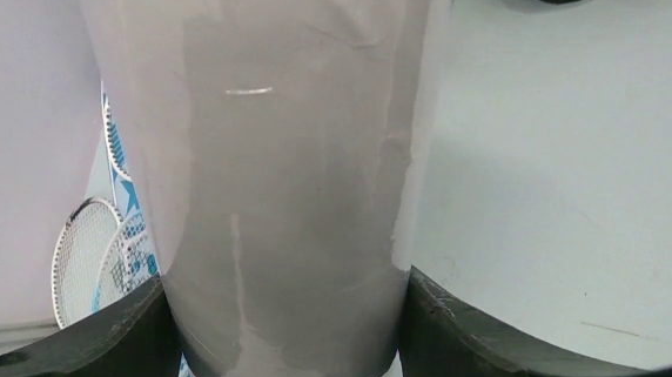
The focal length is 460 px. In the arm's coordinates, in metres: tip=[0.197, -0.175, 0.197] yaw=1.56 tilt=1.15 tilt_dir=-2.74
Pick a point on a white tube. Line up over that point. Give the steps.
White tube: pixel (268, 59)
Going straight down, the gripper lands at: (495, 268)
Gap right in the image ≈ 0.055 m, after correcting for the viewing angle (in raw pixels, the point is left of the landing spot)
Gap up in the image ≈ 0.032 m
Image right, in the arm's axes = (cos(yaw), sin(yaw)) = (cos(1.56), sin(1.56)) = (0.011, 1.000)
Image up, in the arm's axes = (-sin(yaw), cos(yaw)) = (-1.000, 0.011)
Move = gap right × image right + gap up × image up = 0.055 × (0.011, 1.000) + 0.032 × (-1.000, 0.011) = (-0.031, 0.055) m
Goal = tip + move = (0.197, -0.175) + (-0.031, 0.055) = (0.166, -0.120) m
Length of the move = √((-0.031)² + 0.055²) = 0.063 m
Lined up to begin with (within 0.02 m)? 0.063 ≥ 0.02, so no
